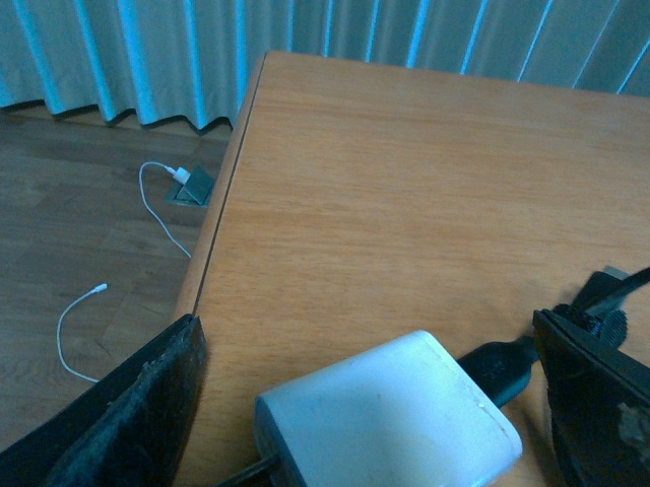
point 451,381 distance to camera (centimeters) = 10.0
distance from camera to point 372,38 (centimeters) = 110.8
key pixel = can't see any key
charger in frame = yes
